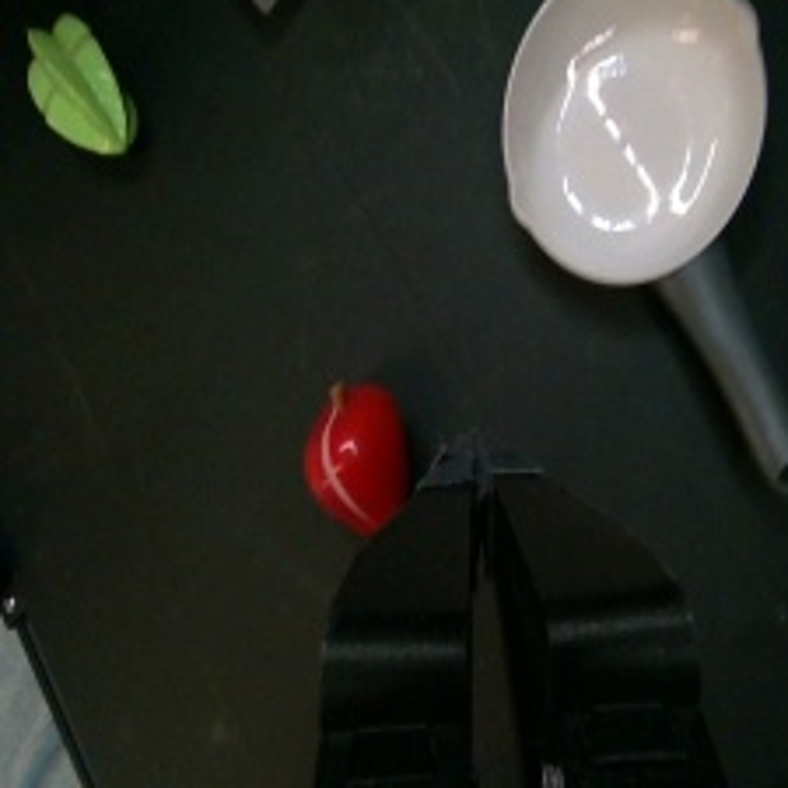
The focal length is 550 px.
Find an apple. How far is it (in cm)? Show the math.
Position in the image: (355, 450)
Edges: (306, 458), (408, 458)
Size in pixels = 408 - 306 = 102 px
Real size ≈ 5.1 cm
Distance = focal length · real size / size in pixels = 550 · 5.1 / 102 = 27.5 cm
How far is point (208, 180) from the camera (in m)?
0.348
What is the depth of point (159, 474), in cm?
34.6
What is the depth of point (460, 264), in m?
0.305
